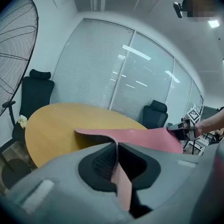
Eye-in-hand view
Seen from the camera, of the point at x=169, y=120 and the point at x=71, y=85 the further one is the point at x=169, y=120.
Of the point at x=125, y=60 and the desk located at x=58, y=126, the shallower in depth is the desk located at x=58, y=126.
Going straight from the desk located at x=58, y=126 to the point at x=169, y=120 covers 78.9 inches.
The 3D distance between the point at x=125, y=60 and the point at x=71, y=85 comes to 37.9 inches.
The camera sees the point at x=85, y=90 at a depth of 37.9 inches.
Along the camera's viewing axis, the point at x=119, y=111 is 43.7 inches out.
